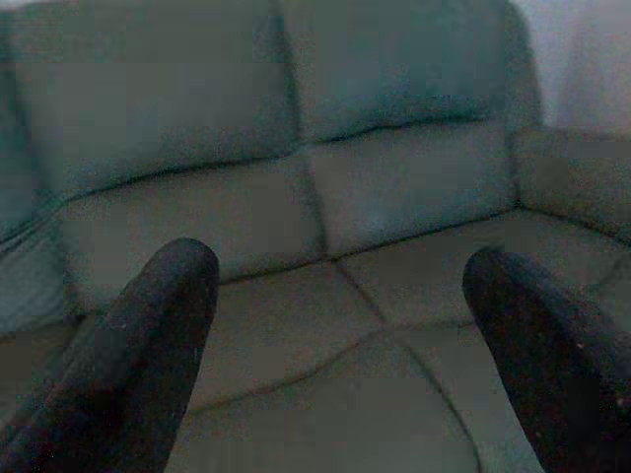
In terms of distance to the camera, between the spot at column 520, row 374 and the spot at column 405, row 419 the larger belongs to the spot at column 405, row 419.
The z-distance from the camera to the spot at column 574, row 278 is 0.78 m.
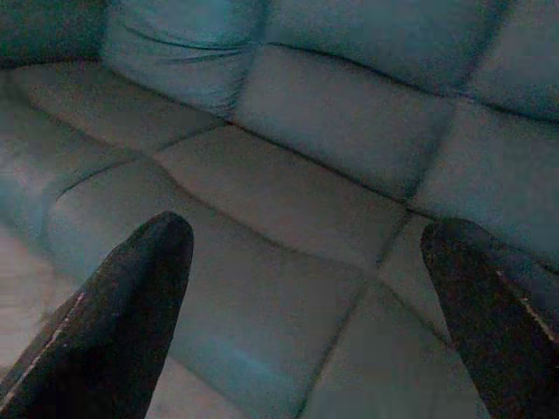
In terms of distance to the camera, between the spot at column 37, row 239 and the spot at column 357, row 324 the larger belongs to the spot at column 37, row 239.
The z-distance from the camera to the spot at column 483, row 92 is 0.77 m.
